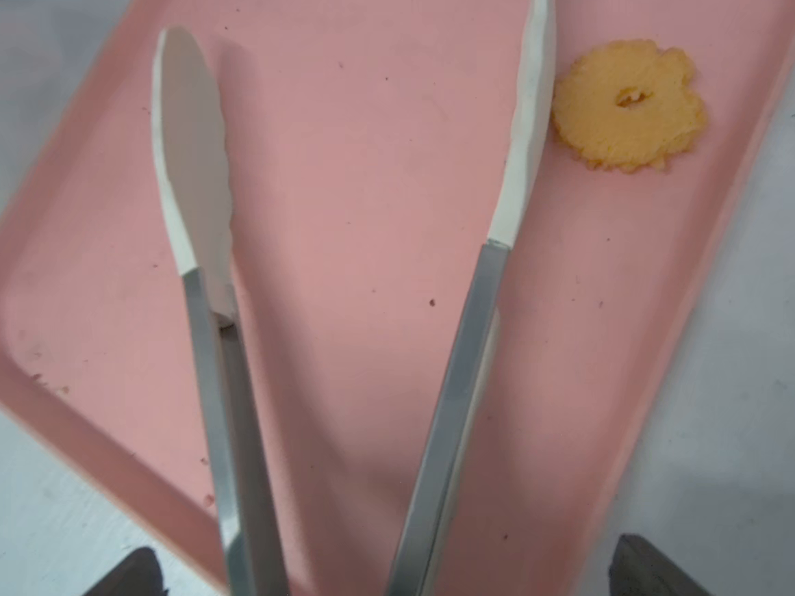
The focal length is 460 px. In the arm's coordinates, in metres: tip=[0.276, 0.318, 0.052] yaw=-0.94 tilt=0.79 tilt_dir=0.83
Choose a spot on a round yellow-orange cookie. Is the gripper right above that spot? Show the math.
Round yellow-orange cookie: pixel (626, 107)
Spot straight below the gripper: (393, 546)
Gap right in the image: about 0.075 m
Gap up in the image: about 0.120 m
Image right, in the arm's axes = (cos(yaw), sin(yaw)) = (cos(-0.94), sin(-0.94)) = (0.590, -0.808)
Image up, in the arm's axes = (-sin(yaw), cos(yaw)) = (0.808, 0.590)
Move = gap right * image right + gap up * image up = 0.075 * (0.590, -0.808) + 0.120 * (0.808, 0.590) = (0.141, 0.010) m
New position = tip + move = (0.276, 0.318) + (0.141, 0.010) = (0.417, 0.328) m
Length of the move = sqrt(0.141^2 + 0.010^2) = 0.141 m
Lined up (within 0.02 m)? 0.141 >= 0.02, so no
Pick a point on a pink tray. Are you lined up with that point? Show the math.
Pink tray: pixel (352, 13)
Spot straight below the gripper: (393, 546)
Gap right in the image: about -0.012 m
Gap up in the image: about 0.173 m
Image right, in the arm's axes = (cos(yaw), sin(yaw)) = (cos(-0.94), sin(-0.94)) = (0.590, -0.808)
Image up, in the arm's axes = (-sin(yaw), cos(yaw)) = (0.808, 0.590)
Move = gap right * image right + gap up * image up = -0.012 * (0.590, -0.808) + 0.173 * (0.808, 0.590) = (0.133, 0.112) m
New position = tip + move = (0.276, 0.318) + (0.133, 0.112) = (0.409, 0.430) m
Length of the move = sqrt(0.133^2 + 0.112^2) = 0.174 m
Lined up (within 0.02 m)? 0.174 >= 0.02, so no
